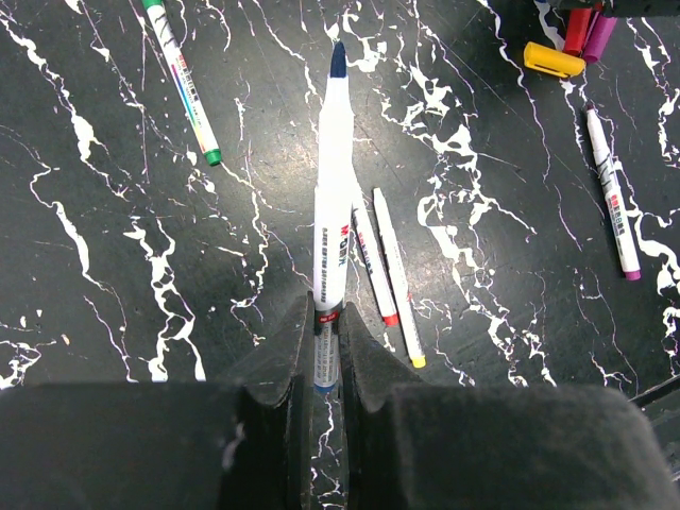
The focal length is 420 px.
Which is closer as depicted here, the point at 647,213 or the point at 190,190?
the point at 190,190

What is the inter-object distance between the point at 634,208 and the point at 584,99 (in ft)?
0.295

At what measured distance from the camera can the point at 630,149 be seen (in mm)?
303

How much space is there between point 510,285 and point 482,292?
0.022 m

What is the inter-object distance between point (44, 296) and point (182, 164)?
0.411 feet

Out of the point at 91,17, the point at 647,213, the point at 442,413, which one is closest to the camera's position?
the point at 442,413

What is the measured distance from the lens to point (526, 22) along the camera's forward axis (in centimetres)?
28.5

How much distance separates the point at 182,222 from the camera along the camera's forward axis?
274 mm

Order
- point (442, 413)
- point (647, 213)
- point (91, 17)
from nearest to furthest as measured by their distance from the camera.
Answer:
point (442, 413) → point (91, 17) → point (647, 213)

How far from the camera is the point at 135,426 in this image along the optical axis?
3.2 centimetres

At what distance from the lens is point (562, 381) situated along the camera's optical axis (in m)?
0.315

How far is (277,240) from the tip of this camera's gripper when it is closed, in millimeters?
141

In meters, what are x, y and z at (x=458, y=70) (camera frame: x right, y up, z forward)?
(0.086, 0.128, 0.284)

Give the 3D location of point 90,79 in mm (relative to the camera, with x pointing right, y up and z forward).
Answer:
(-152, 112, 259)

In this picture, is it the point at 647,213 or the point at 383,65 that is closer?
the point at 383,65

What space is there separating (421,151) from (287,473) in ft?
0.823

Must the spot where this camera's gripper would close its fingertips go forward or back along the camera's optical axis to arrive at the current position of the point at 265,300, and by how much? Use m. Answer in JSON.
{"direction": "forward", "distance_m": 0.136}

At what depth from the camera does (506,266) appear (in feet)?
0.988

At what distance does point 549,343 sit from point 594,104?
17.7 centimetres

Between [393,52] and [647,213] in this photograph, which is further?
[647,213]

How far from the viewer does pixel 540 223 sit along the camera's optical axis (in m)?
0.301

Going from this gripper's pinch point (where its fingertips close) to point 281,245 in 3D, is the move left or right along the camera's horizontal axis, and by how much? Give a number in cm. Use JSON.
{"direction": "left", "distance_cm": 3.3}

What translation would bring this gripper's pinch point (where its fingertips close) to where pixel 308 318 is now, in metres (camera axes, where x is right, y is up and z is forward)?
(-0.005, 0.001, -0.023)

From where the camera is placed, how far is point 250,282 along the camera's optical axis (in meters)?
0.283

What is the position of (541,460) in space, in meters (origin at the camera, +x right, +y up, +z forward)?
(0.015, -0.015, 0.030)

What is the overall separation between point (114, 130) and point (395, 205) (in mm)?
190

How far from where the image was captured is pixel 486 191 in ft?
0.965
